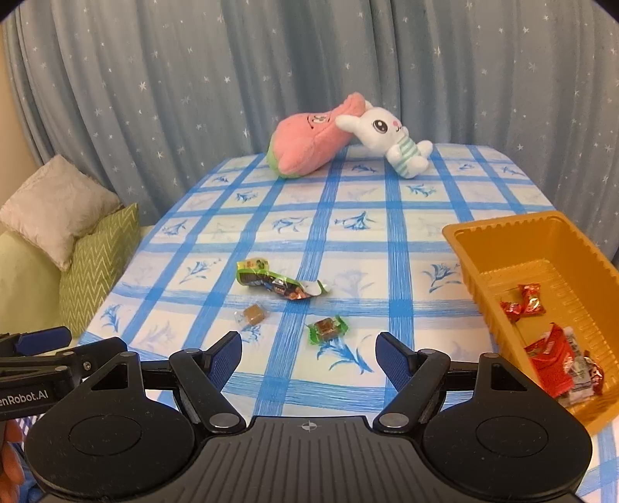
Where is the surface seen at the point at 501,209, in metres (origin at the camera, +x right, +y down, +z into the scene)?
(0.335, -0.101, 0.416)

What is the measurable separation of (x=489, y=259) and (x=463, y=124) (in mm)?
574

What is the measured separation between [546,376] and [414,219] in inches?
12.44

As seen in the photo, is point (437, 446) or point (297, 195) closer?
point (437, 446)

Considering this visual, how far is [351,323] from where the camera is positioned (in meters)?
0.315

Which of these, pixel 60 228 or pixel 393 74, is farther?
pixel 60 228

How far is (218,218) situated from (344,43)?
20.21 inches

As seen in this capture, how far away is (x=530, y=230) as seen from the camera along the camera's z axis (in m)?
0.302

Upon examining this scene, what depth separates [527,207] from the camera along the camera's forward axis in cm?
40.8

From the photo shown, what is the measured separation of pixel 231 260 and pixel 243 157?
0.499 metres

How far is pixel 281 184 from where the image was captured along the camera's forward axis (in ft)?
1.990

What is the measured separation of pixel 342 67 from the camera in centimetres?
58.7

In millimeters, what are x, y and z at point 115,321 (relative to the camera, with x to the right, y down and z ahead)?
(-301, 83, 373)

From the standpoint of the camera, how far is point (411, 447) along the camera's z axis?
48 millimetres

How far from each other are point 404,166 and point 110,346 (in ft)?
1.745

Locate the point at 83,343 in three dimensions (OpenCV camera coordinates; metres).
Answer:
(-0.357, 0.118, 0.345)

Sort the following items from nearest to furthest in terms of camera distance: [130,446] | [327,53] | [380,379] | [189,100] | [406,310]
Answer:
[130,446], [380,379], [406,310], [327,53], [189,100]

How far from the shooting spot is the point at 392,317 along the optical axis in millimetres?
310

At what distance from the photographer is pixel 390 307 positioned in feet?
1.055

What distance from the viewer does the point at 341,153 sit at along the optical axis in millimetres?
696

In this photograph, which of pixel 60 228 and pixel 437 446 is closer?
pixel 437 446

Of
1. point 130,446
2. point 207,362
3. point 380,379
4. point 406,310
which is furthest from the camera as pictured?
point 406,310

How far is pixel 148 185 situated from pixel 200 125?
1.336 ft
